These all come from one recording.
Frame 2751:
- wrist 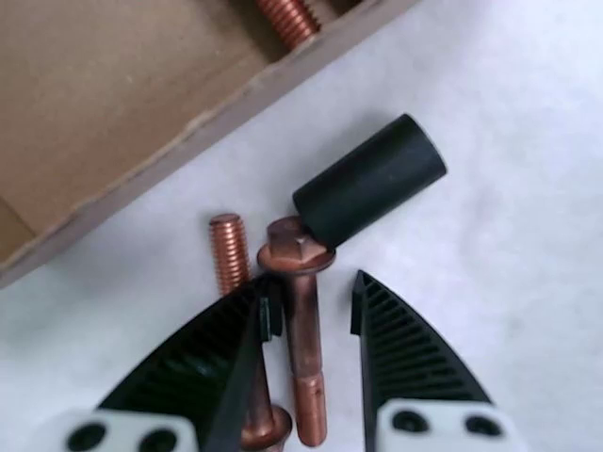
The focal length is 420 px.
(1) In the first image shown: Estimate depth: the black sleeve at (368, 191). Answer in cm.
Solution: 10.3cm
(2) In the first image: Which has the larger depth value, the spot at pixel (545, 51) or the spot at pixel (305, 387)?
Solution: The spot at pixel (305, 387)
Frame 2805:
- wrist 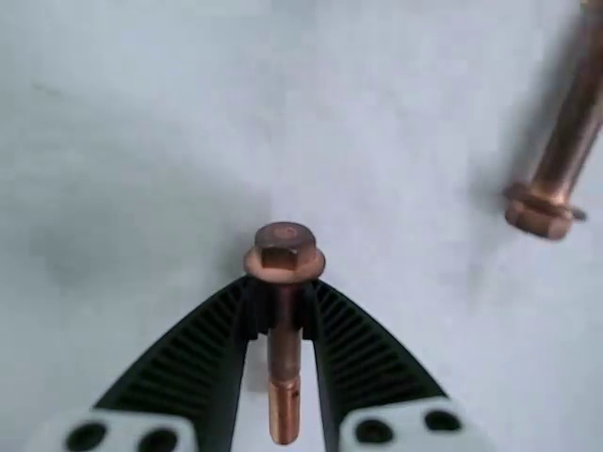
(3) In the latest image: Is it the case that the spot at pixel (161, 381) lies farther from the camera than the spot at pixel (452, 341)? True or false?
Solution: False
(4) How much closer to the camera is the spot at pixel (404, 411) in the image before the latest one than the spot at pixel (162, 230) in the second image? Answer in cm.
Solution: 5.6cm
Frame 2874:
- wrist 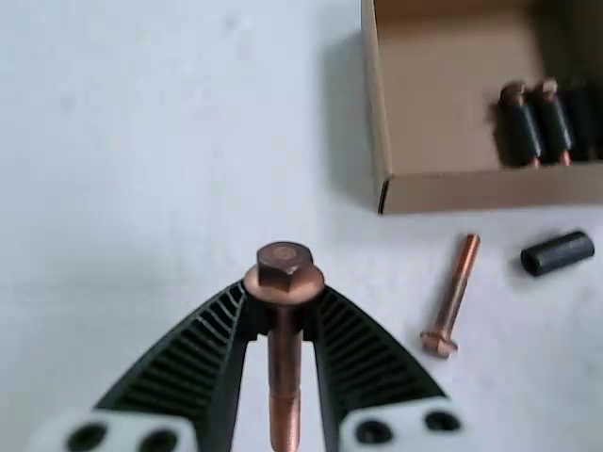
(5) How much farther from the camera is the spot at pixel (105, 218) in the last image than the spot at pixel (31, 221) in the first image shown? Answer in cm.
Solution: 17.3cm
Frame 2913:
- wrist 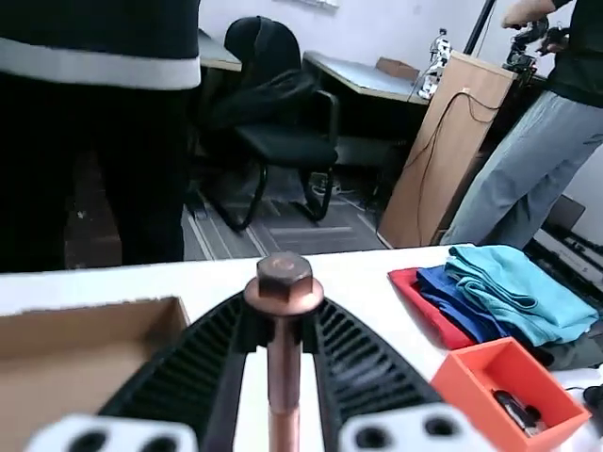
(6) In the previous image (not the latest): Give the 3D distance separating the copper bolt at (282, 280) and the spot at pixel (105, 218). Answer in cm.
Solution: 22.7cm
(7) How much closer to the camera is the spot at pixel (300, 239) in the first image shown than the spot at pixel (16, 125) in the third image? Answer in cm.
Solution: 23.3cm
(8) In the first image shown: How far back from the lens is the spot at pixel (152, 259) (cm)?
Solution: 12.9cm
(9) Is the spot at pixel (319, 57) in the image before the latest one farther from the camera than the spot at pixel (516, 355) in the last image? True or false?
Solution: False
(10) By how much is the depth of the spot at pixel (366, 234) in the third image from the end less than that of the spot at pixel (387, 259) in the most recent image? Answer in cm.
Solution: 52.9cm
